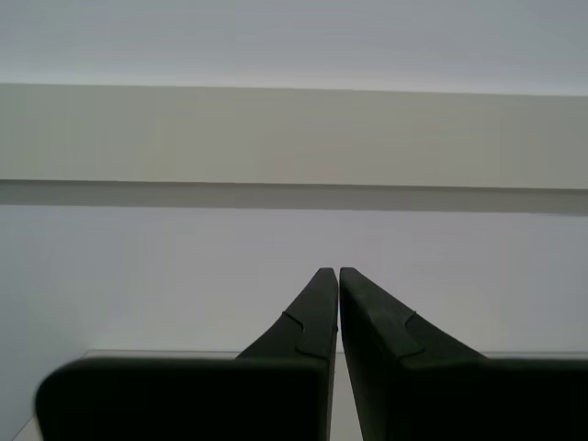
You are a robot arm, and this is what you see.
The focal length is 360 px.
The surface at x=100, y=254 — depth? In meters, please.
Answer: 0.561 meters
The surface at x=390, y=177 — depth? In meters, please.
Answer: 0.515 meters
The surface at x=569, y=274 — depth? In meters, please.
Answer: 0.611 meters
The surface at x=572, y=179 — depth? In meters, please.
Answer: 0.539 meters
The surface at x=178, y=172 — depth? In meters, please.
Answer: 0.494 meters
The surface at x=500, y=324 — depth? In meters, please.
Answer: 0.633 meters
